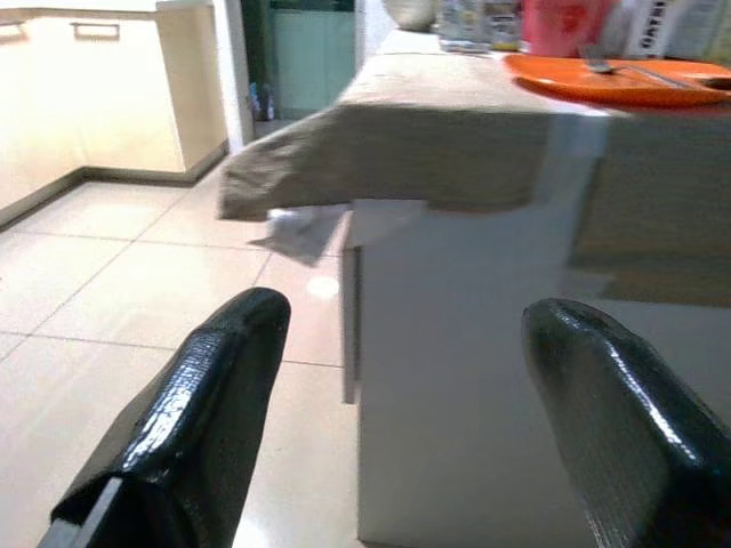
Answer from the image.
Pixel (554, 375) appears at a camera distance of 9 centimetres.
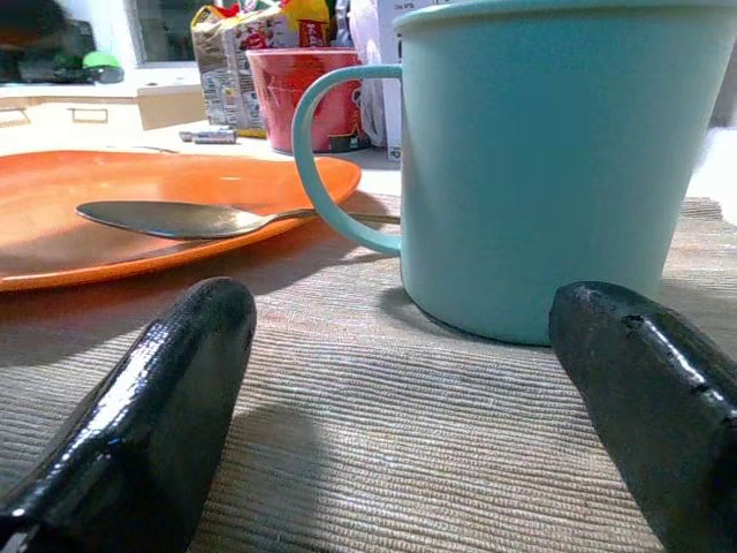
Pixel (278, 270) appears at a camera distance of 17 centimetres.
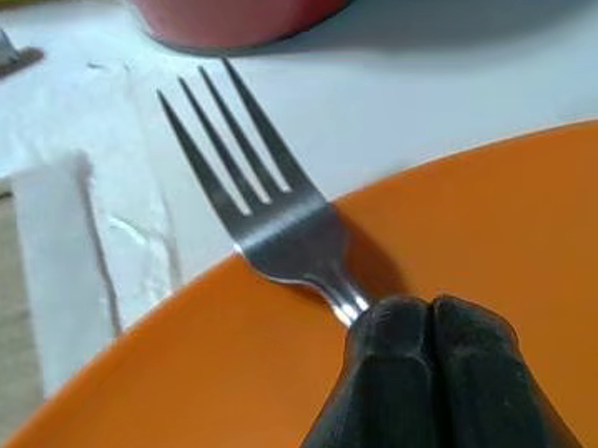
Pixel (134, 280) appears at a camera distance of 20 centimetres.
